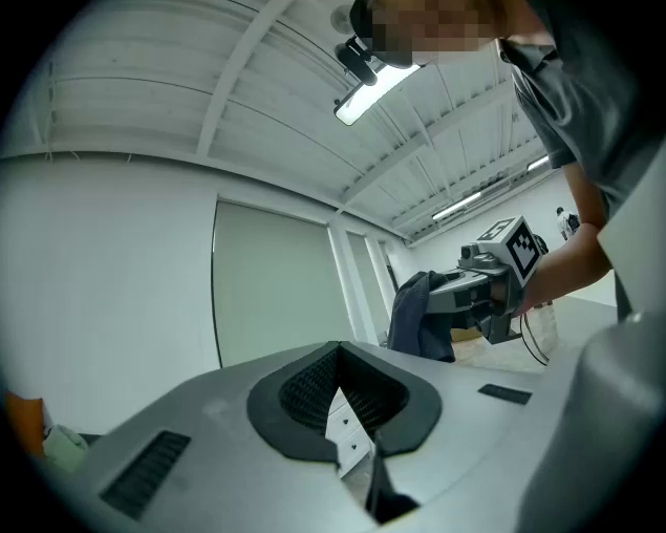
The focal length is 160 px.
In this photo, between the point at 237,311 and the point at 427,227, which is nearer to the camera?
the point at 237,311

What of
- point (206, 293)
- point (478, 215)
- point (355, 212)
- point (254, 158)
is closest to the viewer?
point (206, 293)

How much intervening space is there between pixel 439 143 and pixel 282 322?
9.622 feet

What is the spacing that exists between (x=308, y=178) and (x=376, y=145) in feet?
3.080

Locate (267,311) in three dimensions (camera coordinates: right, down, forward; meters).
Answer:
(-0.603, 0.415, 1.381)

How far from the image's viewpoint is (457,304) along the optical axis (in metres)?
0.148

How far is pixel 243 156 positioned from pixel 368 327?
248.0 centimetres

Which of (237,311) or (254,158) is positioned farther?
(254,158)

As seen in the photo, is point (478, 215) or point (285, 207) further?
point (478, 215)

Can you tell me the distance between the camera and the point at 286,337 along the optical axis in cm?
140.8

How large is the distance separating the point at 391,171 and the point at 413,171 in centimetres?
61.4

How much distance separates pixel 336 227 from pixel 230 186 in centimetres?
149.8

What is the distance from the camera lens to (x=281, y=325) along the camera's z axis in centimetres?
141.9

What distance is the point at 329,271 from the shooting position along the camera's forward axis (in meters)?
2.148

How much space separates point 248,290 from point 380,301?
214.1 centimetres

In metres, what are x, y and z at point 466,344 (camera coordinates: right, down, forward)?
(2.416, 1.431, 2.197)

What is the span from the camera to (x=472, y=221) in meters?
3.302

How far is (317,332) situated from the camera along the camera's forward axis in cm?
166.1

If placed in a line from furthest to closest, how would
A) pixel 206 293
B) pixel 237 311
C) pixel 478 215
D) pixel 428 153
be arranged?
pixel 478 215, pixel 428 153, pixel 237 311, pixel 206 293

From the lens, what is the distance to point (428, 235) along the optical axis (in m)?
4.010

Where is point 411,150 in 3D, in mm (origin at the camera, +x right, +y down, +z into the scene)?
(945, -1398, 1532)

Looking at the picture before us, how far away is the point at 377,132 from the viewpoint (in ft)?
4.660

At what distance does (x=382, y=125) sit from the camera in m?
1.332
